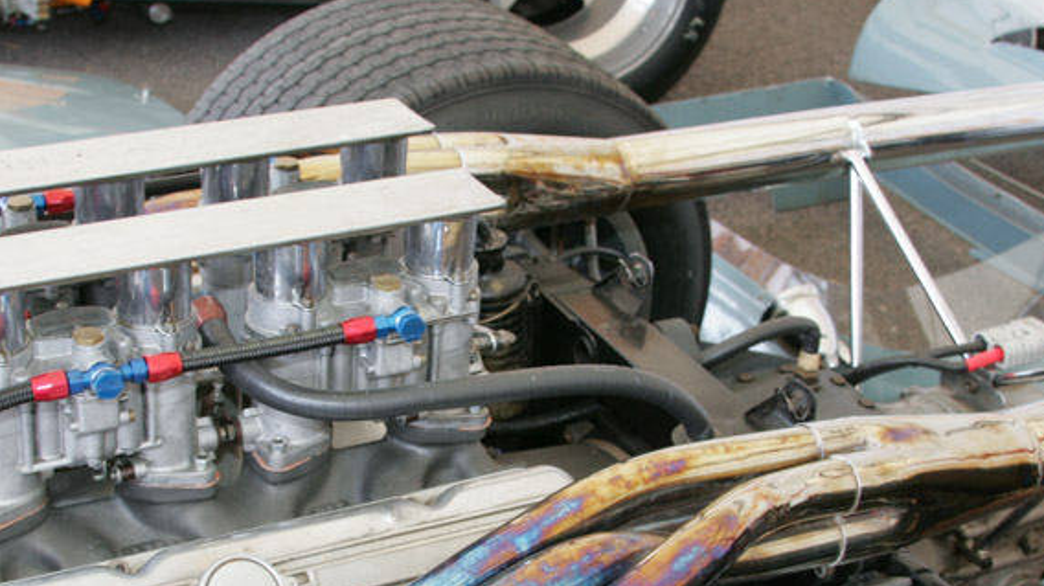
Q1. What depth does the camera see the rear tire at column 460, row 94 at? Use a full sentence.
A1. The distance between the lens and the rear tire at column 460, row 94 is 224.7 cm.

